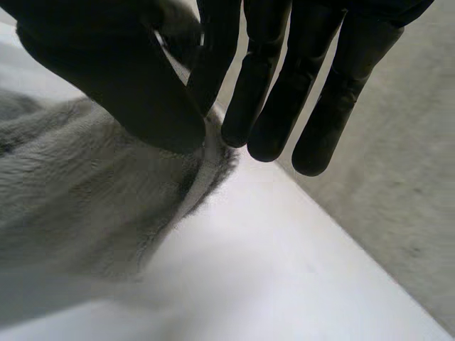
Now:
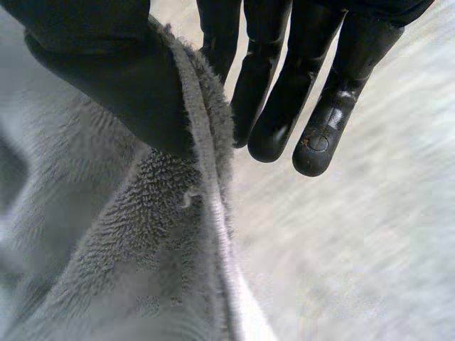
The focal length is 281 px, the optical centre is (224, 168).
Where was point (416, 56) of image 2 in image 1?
out of view
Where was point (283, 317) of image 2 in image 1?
out of view
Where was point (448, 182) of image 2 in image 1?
out of view
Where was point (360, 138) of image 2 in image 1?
out of view
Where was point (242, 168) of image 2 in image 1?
[378, 164]
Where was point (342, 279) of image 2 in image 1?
out of view
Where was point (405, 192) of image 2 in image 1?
out of view
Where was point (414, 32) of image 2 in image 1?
out of view
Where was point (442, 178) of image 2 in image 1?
out of view
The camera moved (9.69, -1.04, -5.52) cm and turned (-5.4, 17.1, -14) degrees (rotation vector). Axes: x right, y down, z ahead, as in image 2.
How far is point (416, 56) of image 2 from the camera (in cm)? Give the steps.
Match in image 1: out of view, so can't triangulate
Depth ≈ 59.3 cm
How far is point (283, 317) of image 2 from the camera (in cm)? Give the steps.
Match in image 1: out of view, so can't triangulate
Depth ≈ 66.7 cm
